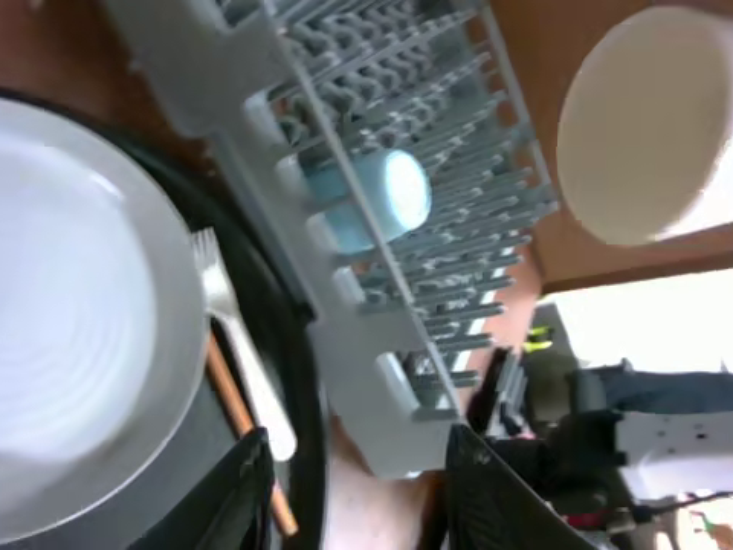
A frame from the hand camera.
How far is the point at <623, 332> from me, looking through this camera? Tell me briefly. Roughly 279.0 centimetres.
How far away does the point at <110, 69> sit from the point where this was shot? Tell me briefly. Depth: 29.6 centimetres.
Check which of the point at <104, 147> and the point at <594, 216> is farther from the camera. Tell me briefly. It would be the point at <104, 147>.
